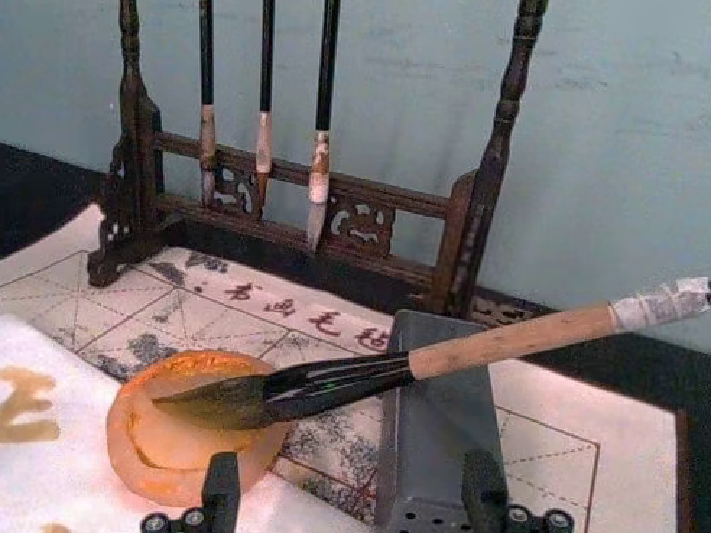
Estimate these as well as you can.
Input: What distance is the spot at (354, 431) from the camera at (metres)? Format: JSON
Output: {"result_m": 0.311}
Input: Point to a brush, then give the depth in metres. Format: JSON
Output: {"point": [445, 354], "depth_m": 0.239}
